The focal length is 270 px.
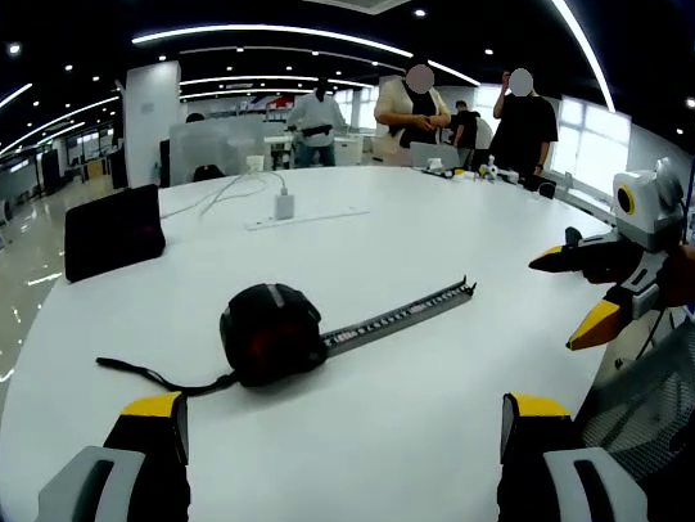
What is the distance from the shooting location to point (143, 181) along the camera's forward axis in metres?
3.656

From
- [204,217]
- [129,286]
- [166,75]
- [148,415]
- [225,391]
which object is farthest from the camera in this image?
[166,75]

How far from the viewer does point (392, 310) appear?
1.050 ft

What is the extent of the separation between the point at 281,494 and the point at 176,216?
2.216 ft

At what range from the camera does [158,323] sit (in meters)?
0.281

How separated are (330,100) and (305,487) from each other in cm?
339.2

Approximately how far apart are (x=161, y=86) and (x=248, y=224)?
5212 millimetres

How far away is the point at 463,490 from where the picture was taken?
0.461ft

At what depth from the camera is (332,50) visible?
13.691 ft

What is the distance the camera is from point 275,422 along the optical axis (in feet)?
0.647

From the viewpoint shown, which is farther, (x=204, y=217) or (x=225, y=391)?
(x=204, y=217)

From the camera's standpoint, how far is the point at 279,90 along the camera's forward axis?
18.389ft

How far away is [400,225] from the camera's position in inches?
23.89

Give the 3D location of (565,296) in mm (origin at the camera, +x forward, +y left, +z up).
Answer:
(384, -408, -61)

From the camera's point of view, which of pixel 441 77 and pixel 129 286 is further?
pixel 441 77

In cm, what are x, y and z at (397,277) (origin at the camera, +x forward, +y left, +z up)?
(40.7, -7.6, -2.4)

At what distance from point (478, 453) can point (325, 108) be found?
3.313 metres

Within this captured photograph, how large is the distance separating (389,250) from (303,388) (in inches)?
12.44

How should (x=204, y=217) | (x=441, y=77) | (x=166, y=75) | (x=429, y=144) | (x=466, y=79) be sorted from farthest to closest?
(x=441, y=77) > (x=466, y=79) > (x=166, y=75) > (x=429, y=144) > (x=204, y=217)

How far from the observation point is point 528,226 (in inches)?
28.58

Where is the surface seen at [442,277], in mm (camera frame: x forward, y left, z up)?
(416, -152, -25)

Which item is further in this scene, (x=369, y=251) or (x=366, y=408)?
(x=369, y=251)

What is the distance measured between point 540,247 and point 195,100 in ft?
24.492
